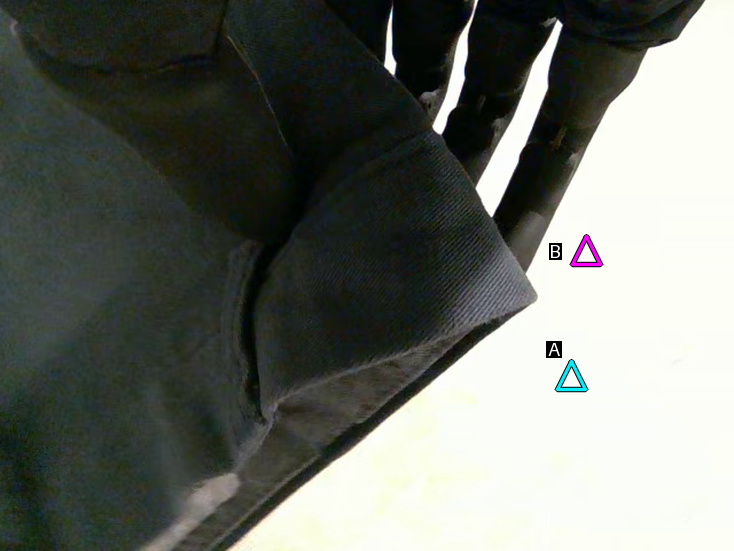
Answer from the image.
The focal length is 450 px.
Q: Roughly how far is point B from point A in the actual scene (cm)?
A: 19.5
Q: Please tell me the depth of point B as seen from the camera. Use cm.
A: 69.9
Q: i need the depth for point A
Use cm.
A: 64.7
